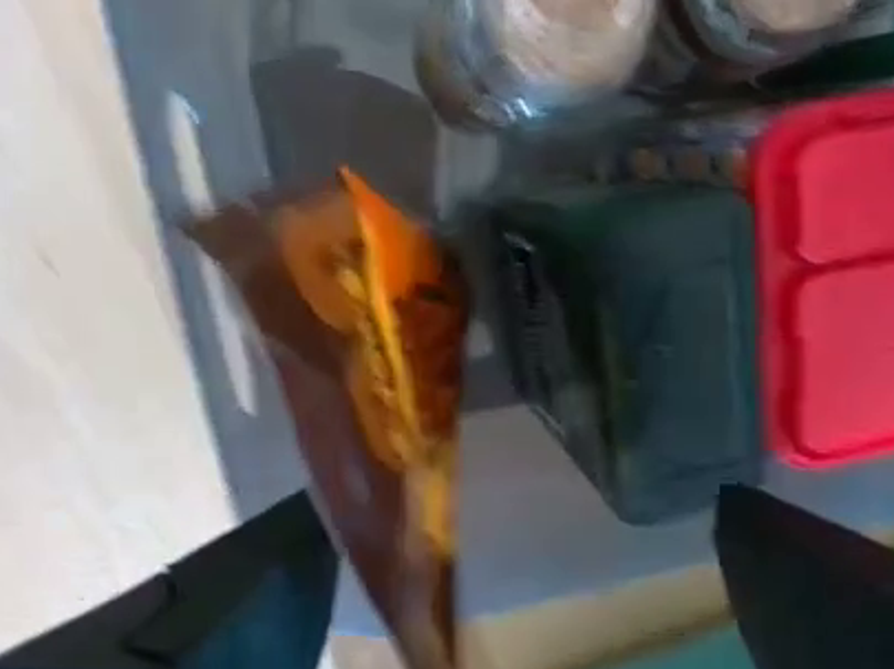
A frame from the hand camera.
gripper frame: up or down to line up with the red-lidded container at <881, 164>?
up
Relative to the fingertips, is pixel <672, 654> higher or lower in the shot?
lower
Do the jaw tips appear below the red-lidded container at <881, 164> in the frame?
yes
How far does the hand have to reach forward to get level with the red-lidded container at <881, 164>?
2.8 centimetres
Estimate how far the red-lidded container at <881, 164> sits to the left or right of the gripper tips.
5.8 centimetres to the right
